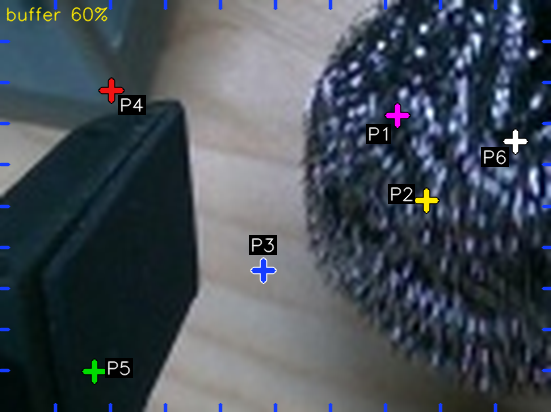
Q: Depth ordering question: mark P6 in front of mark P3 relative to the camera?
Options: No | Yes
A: Yes
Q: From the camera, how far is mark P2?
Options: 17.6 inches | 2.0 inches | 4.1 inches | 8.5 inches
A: 4.1 inches
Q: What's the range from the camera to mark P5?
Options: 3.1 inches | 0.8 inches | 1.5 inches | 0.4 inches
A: 3.1 inches
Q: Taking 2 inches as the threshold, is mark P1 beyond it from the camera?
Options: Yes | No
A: Yes
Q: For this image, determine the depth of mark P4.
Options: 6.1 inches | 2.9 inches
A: 6.1 inches
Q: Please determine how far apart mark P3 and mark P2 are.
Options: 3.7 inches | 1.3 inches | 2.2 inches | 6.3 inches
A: 2.2 inches
